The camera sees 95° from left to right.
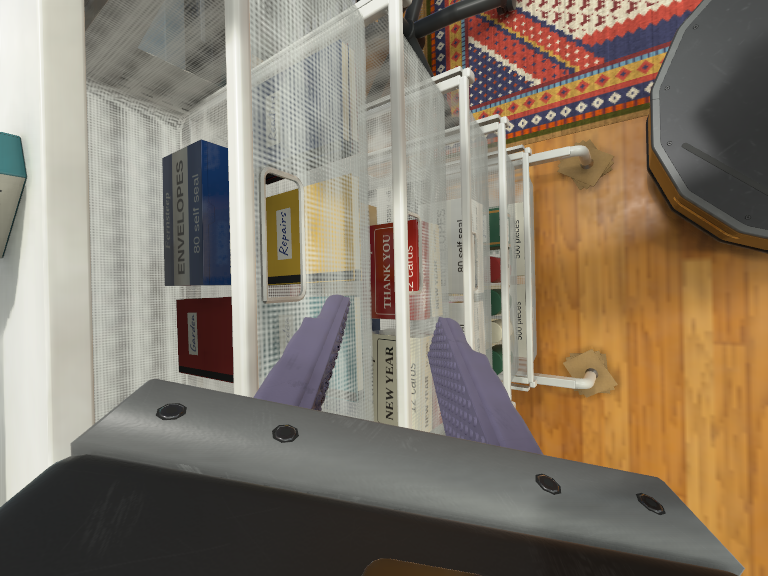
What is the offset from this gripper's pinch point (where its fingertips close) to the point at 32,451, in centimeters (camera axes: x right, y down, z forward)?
(-19.7, 7.0, 0.9)

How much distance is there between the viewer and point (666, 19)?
0.89 metres

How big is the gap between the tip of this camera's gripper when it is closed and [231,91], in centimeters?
17.6

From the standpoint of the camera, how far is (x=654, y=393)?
91.8 centimetres

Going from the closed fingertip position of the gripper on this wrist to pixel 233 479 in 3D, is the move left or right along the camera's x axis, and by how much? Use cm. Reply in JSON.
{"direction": "left", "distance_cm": 2.6}

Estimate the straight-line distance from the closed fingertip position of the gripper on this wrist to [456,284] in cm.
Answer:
46.2

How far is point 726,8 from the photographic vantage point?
0.65m

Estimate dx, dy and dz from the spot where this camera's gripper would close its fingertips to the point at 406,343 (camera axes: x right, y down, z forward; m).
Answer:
(0.021, 0.038, 0.185)

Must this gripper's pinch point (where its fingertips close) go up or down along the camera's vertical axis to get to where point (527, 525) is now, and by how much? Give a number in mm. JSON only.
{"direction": "down", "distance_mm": 17}

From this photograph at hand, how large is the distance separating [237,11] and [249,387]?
0.761 ft

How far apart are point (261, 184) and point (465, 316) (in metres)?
0.37

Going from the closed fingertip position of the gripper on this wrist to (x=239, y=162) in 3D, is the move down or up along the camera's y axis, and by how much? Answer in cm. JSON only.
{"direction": "up", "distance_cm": 9.8}

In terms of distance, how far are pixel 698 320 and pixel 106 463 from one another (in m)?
1.16

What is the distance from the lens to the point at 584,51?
99.5cm

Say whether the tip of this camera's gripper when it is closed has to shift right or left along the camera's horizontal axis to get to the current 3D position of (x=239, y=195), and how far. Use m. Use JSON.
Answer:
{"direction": "left", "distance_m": 0.092}

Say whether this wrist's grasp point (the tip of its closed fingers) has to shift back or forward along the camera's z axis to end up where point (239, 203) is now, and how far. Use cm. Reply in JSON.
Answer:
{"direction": "forward", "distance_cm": 3.1}

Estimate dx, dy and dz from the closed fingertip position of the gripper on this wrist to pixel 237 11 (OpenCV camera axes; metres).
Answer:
(-0.093, -0.191, 0.031)

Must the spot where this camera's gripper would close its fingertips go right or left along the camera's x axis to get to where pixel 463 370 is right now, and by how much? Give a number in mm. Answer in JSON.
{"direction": "right", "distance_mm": 26}

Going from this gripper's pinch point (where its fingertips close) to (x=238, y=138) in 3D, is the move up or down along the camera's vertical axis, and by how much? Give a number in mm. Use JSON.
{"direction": "up", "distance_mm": 113}

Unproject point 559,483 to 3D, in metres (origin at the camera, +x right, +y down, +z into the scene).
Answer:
(0.034, 0.038, 0.067)
